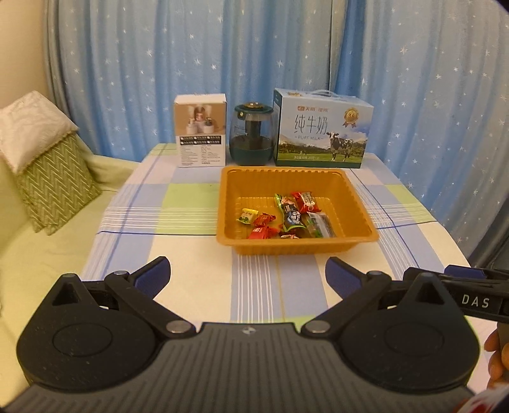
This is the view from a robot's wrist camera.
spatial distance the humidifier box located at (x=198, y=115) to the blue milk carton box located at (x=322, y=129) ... 33.2 cm
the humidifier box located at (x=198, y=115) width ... 13.3 cm
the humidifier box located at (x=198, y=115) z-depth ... 56.6 cm
